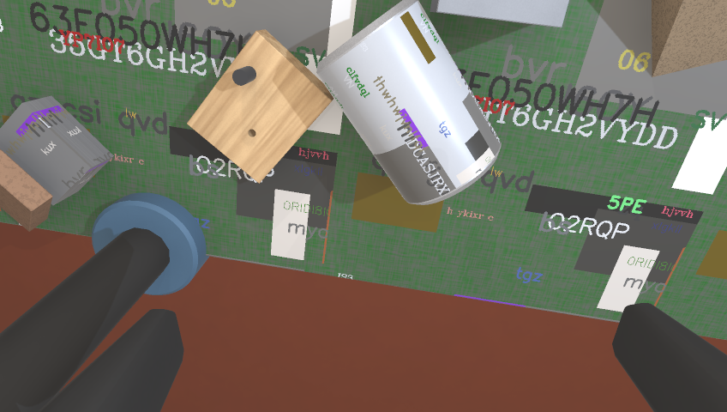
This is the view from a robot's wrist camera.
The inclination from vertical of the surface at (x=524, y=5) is 90°.
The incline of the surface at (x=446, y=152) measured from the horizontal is 10°.
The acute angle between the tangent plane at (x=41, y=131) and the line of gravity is 90°.
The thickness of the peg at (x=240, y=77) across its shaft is 1.0 cm.
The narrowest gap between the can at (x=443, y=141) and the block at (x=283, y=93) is 0.9 cm.
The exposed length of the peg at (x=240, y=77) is 1.9 cm.
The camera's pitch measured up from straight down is 24°.
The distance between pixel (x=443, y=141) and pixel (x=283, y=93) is 11.8 cm.
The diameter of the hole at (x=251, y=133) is 0.6 cm.
